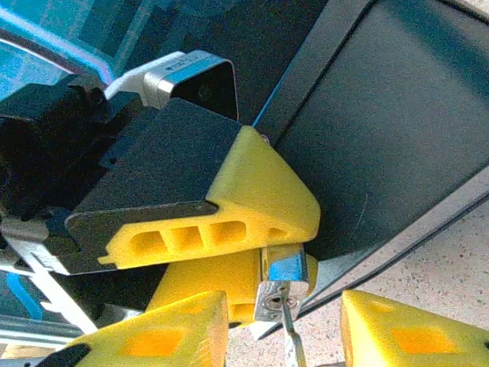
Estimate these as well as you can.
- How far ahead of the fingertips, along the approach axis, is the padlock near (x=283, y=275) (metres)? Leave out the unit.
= 0.014
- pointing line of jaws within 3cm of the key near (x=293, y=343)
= yes
